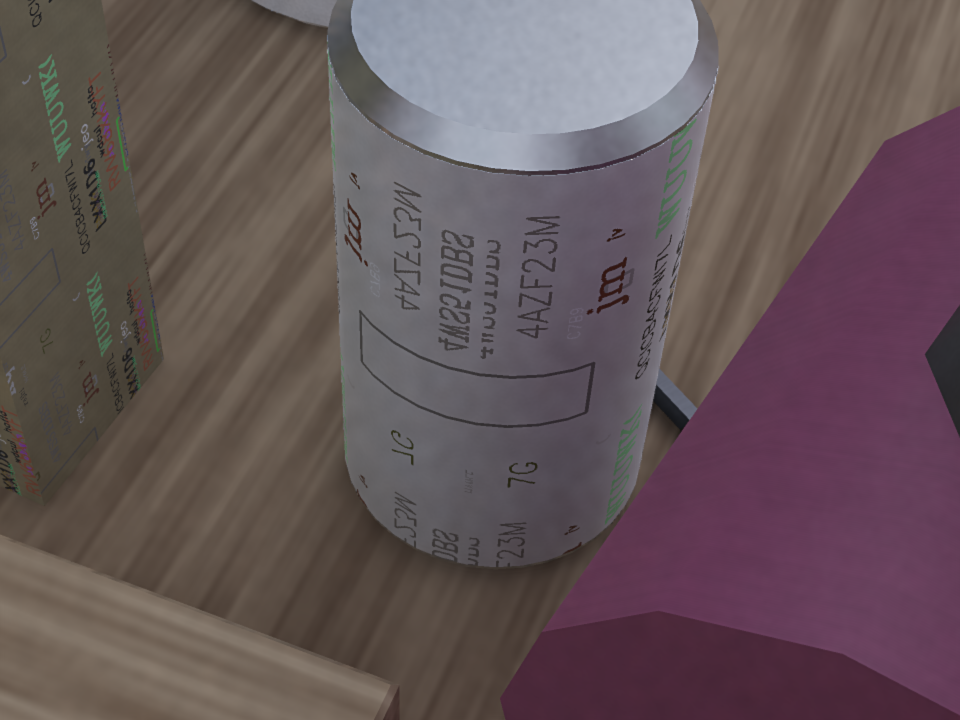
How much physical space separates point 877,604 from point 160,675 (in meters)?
0.163

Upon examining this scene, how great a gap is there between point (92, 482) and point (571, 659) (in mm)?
188

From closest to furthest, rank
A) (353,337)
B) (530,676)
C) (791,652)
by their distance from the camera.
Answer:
(791,652) < (530,676) < (353,337)

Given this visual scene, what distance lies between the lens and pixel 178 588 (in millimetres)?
333

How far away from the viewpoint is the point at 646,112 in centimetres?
25.1

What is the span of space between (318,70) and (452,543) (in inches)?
6.62

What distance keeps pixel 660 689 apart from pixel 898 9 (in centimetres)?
33.7

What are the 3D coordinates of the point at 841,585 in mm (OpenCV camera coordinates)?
(37, 23, 164)

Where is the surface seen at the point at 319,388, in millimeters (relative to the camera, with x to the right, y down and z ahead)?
(-37, 7, 369)

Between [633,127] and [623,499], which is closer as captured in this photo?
[633,127]

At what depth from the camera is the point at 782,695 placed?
168mm

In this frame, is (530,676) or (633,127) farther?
(633,127)

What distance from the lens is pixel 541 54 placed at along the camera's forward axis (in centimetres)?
25.9

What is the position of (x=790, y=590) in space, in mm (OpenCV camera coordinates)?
(32, 24, 166)

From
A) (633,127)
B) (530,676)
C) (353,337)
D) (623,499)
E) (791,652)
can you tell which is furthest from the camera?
(623,499)

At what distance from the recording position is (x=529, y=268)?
26.4 cm

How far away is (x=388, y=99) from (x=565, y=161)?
1.18 inches

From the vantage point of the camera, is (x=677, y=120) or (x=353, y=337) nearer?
(x=677, y=120)

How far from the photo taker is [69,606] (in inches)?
11.62

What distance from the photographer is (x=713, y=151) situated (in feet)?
1.399

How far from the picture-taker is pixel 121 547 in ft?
1.111

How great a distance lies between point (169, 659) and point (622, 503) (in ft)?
0.343

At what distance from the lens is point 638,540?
0.621ft
